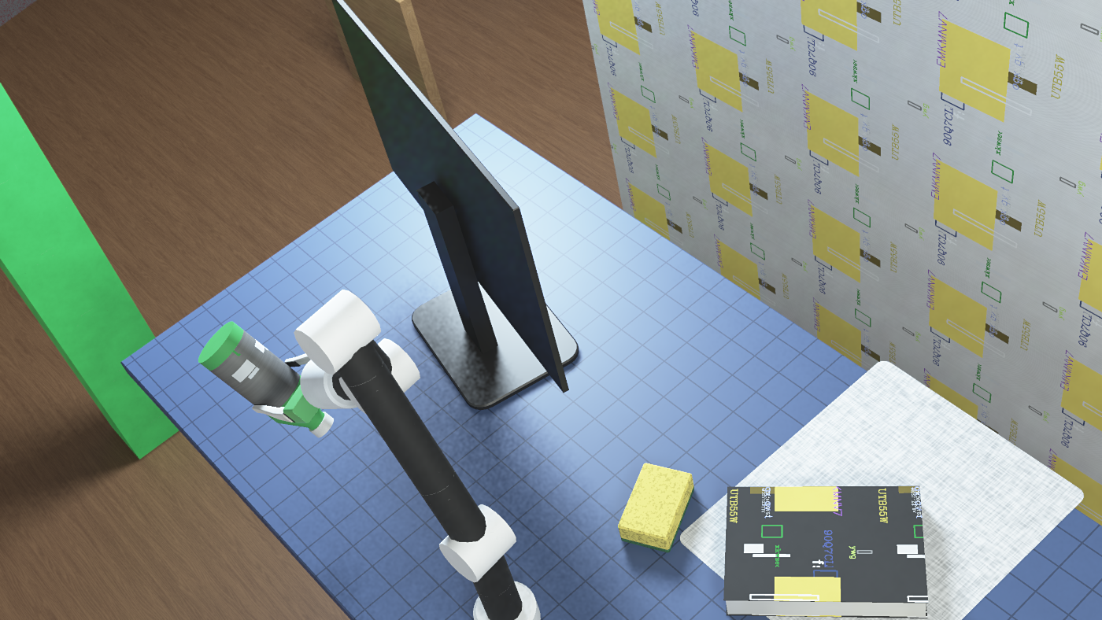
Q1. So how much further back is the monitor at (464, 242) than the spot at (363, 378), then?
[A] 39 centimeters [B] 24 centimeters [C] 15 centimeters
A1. A

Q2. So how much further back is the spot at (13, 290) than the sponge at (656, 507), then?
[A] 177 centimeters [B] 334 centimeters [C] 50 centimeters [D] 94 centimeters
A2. A

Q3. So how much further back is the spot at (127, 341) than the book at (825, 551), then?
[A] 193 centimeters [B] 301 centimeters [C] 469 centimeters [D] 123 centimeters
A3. D

